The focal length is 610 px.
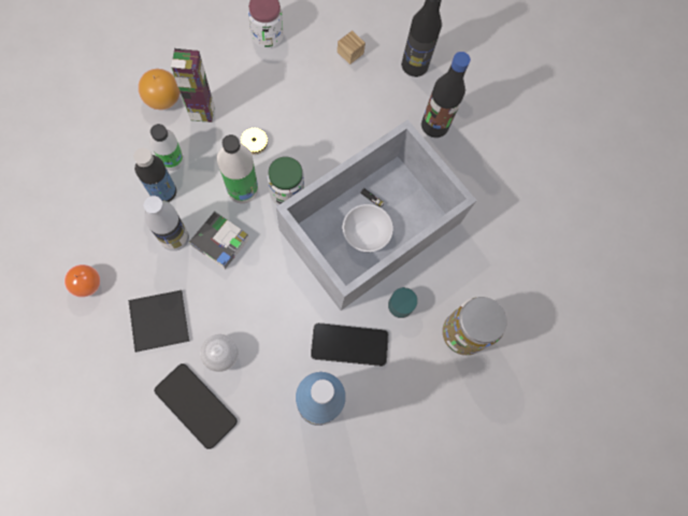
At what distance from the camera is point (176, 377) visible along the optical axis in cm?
108.5

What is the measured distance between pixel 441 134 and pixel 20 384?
92.4 cm

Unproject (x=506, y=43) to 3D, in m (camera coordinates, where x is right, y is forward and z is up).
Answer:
(0.359, 1.338, 0.472)

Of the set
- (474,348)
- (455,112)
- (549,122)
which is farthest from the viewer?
(549,122)

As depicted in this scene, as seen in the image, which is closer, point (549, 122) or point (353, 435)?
point (353, 435)

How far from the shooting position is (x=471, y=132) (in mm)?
1270

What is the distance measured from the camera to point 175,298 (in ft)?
3.69

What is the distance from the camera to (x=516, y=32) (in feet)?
4.42

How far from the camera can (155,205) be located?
1.00m

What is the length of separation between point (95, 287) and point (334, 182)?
47.4 centimetres

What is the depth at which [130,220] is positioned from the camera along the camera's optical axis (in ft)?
3.85

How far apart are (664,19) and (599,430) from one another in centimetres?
93.6

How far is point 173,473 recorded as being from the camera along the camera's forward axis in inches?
41.22

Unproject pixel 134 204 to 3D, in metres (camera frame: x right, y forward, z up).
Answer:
(-0.407, 1.182, 0.103)

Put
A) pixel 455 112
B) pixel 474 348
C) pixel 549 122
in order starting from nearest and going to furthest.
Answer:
pixel 474 348 < pixel 455 112 < pixel 549 122

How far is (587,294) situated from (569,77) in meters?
0.48

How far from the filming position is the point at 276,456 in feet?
3.49

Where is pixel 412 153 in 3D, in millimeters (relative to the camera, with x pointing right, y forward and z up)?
(132, 1174, 202)

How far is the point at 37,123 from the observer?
4.001ft

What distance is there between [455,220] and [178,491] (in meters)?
0.68

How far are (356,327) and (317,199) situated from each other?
0.818 ft

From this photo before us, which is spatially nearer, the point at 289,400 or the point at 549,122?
the point at 289,400
